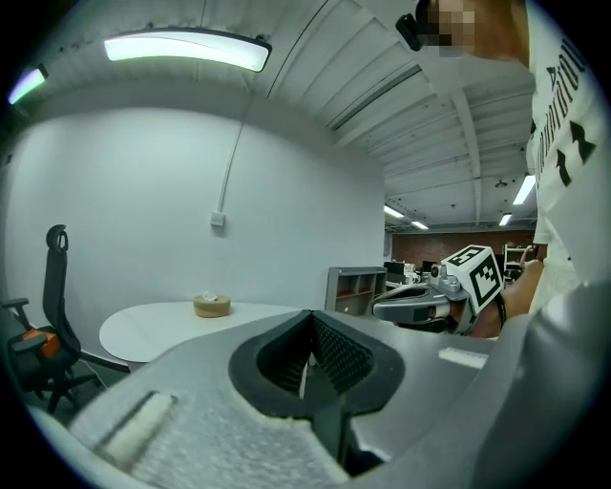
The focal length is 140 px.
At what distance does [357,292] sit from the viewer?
4.887 feet

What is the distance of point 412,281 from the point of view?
126.17 inches

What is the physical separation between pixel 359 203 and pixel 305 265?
105.2 centimetres

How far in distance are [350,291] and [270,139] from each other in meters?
1.729

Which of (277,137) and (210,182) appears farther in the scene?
(277,137)

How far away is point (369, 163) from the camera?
186.6 centimetres

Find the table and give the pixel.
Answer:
[173,326]

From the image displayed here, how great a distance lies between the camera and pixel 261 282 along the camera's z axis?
111.1cm

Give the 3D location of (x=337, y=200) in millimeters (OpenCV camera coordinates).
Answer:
(341, -472, 1523)

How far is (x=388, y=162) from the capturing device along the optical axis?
6.498ft

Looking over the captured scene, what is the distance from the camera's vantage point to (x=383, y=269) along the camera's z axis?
1.729m

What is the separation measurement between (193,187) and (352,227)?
159.2 cm

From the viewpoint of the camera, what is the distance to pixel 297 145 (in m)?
1.265

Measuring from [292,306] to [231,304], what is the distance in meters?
0.535

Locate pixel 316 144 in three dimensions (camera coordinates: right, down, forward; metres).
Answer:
(0.109, -1.066, 1.381)

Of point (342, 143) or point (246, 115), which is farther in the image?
point (342, 143)

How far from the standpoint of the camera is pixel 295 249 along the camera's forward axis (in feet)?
4.168

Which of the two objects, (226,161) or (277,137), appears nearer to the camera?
(226,161)
